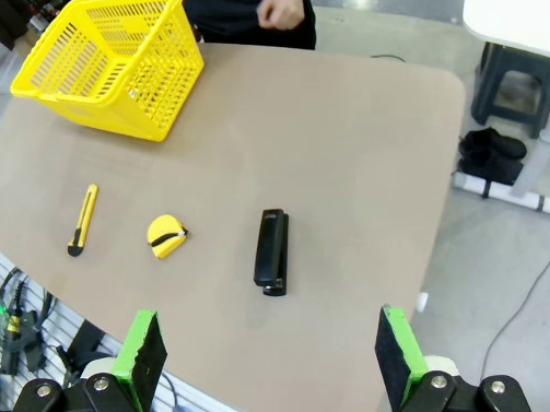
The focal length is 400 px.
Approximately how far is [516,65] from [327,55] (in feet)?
2.948

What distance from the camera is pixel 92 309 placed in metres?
0.628

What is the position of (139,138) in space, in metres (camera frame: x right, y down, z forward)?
(-0.264, -0.131, 0.735)

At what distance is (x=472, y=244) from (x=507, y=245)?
0.461ft

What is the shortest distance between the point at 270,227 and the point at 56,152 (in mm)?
586

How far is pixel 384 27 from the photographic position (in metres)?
1.813

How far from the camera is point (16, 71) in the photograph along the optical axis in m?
2.596

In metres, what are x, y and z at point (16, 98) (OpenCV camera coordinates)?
(-0.771, -0.318, 0.983)

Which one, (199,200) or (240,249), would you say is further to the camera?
(199,200)

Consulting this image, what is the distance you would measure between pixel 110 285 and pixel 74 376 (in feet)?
0.869

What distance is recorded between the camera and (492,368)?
3.847 ft

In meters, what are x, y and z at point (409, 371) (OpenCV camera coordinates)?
(0.038, 0.046, 0.100)

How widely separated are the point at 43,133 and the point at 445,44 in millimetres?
1727

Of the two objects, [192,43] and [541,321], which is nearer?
[192,43]

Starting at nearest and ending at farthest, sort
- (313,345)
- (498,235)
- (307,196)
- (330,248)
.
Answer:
(313,345)
(330,248)
(307,196)
(498,235)

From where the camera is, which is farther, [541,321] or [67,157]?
[541,321]

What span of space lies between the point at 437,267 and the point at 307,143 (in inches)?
38.63

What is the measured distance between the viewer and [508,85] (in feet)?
4.822

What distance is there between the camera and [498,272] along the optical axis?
4.212 feet

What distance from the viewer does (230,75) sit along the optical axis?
2.372 feet

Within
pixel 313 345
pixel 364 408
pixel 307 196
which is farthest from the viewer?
pixel 307 196

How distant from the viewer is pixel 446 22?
1.719 m

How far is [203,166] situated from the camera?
0.663m
